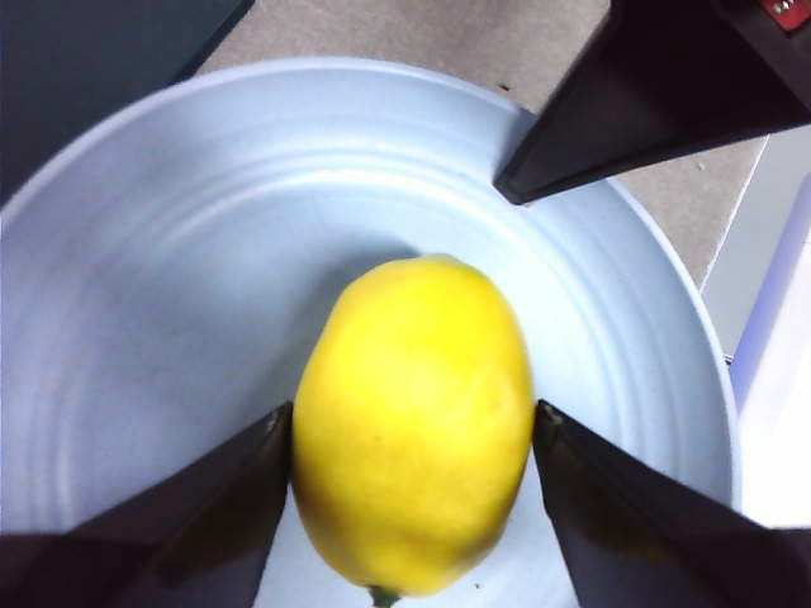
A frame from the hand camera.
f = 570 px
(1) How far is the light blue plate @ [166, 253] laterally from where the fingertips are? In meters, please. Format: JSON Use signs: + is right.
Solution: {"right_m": -0.077}
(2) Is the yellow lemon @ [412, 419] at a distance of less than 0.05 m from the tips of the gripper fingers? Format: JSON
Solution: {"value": true}
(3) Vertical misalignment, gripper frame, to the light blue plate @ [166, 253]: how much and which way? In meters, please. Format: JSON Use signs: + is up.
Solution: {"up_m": 0.024}
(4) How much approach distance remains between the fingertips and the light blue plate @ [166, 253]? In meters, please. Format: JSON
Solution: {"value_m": 0.058}
